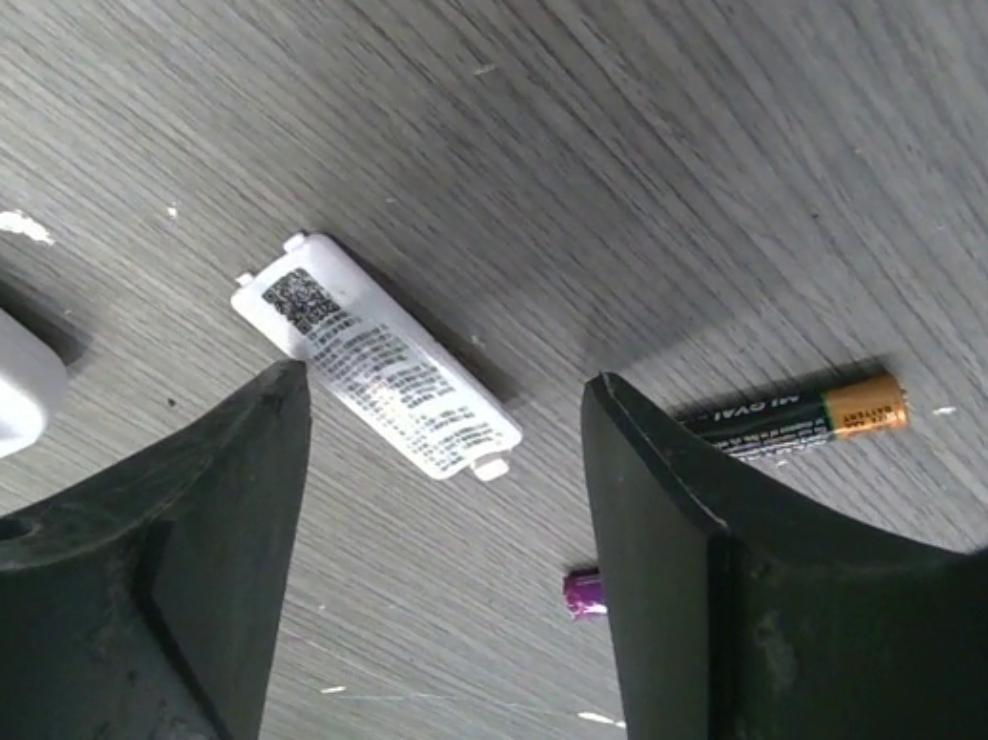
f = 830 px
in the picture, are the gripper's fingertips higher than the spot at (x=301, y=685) Yes.
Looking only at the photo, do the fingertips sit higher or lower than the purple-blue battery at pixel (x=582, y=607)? Higher.
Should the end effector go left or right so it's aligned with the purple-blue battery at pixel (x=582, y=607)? Right.
